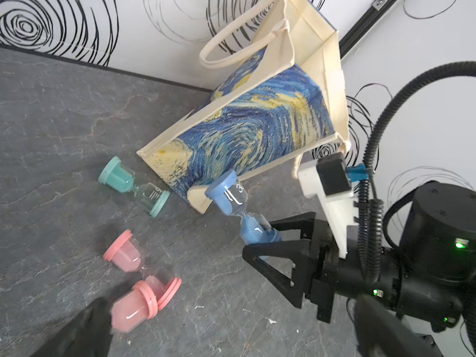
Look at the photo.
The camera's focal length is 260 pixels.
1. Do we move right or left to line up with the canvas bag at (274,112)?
right
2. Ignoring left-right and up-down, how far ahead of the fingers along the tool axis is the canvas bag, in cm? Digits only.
31.0
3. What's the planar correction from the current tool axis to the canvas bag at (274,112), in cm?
right by 6.3, then down by 3.2
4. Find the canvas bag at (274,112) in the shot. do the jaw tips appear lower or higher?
lower
